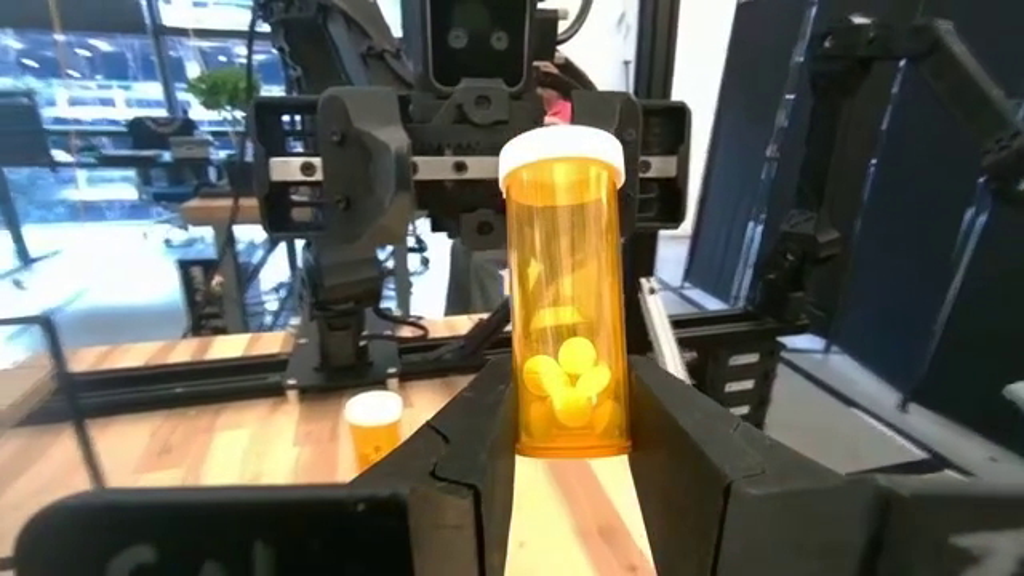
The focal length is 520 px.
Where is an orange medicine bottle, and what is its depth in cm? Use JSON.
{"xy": [560, 160], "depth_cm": 9.7}
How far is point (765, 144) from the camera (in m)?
2.81
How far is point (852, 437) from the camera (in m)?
1.95
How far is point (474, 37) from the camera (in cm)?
22.3
